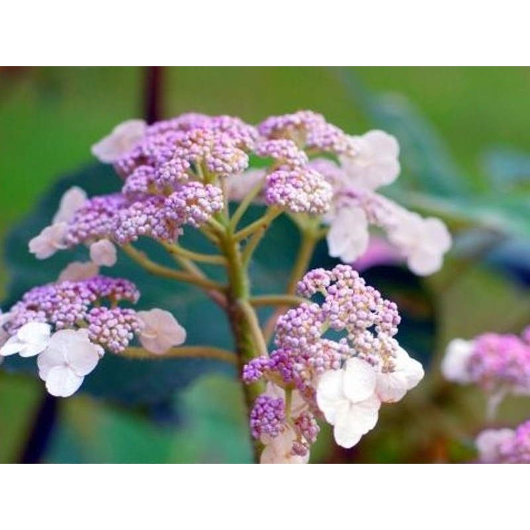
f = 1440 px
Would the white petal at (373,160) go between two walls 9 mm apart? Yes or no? No.
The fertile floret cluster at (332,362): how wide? 4.4 cm.
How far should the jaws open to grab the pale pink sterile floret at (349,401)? 2.0 cm.
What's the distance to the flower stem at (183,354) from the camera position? 52.0 cm.
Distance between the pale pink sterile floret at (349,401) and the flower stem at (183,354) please 9.6 cm.
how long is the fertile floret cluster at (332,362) 6.2 cm.
